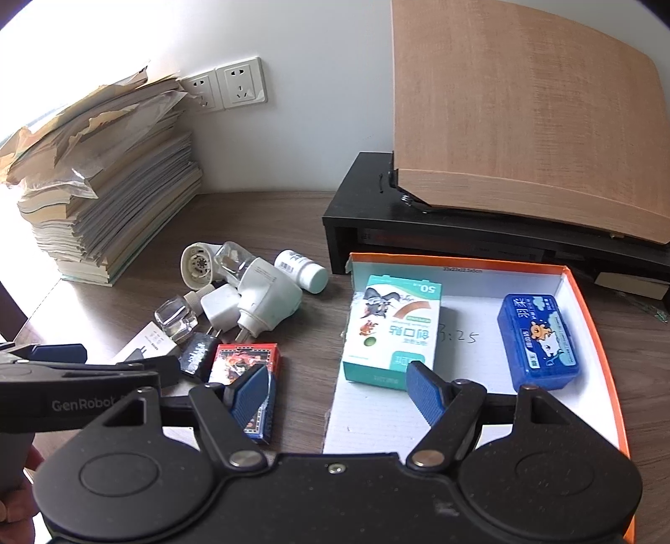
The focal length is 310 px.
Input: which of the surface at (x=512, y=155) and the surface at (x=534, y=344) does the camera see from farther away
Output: The surface at (x=512, y=155)
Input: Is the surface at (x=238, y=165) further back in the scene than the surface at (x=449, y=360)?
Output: Yes
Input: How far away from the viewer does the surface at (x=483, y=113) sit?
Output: 25.8 centimetres
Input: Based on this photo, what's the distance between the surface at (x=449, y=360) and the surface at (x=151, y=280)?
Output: 39.8 centimetres
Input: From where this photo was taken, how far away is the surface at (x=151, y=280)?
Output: 39.4 centimetres
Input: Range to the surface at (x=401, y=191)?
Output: 29.7 centimetres
